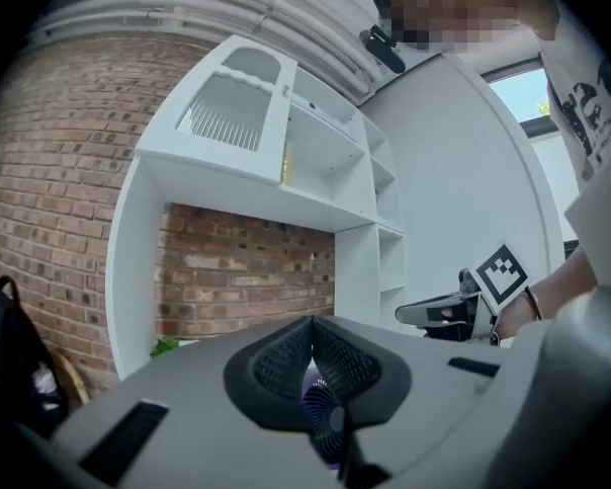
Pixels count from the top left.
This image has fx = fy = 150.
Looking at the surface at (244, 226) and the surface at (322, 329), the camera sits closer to the surface at (322, 329).
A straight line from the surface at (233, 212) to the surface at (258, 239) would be 6.4 inches long.
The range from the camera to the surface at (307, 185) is 28.2 inches.
